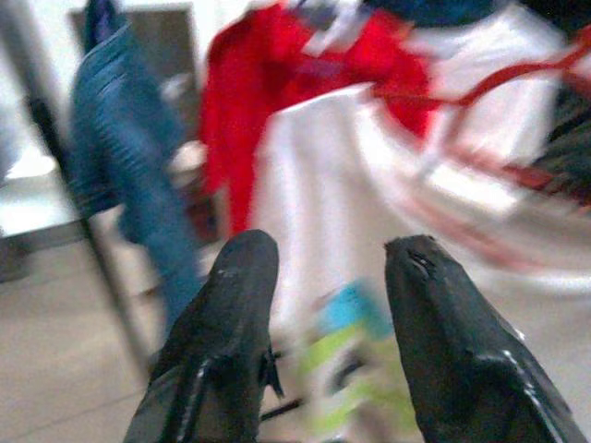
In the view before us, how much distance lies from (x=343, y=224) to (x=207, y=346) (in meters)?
0.295

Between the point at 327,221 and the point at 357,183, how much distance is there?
0.059m

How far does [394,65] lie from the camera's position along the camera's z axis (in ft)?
1.683

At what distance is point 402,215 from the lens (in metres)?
0.286

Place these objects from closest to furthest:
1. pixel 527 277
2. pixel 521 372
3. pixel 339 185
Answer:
pixel 521 372 < pixel 527 277 < pixel 339 185

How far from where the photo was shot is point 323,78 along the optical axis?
0.540 m

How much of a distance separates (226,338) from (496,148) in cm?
70.1

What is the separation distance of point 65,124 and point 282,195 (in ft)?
0.981

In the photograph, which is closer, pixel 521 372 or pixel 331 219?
pixel 521 372

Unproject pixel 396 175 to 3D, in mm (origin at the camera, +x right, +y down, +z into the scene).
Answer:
(74, -36, 284)

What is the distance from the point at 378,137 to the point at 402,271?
219 millimetres

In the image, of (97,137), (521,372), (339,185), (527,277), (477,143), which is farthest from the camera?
(477,143)

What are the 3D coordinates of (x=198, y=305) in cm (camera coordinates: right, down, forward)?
(-1.9, 1.5, 7.0)

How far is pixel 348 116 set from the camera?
290 mm

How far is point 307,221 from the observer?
1.197ft

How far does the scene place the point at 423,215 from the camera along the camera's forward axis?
0.901 feet

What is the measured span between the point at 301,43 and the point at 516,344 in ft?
1.799

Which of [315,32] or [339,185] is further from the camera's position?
[315,32]

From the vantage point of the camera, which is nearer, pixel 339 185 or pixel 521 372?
pixel 521 372

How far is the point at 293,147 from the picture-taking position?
0.332m

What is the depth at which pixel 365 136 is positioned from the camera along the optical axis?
28.8 cm

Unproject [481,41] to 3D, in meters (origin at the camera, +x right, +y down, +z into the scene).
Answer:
(0.292, -0.291, 0.599)

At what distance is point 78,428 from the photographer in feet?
2.819
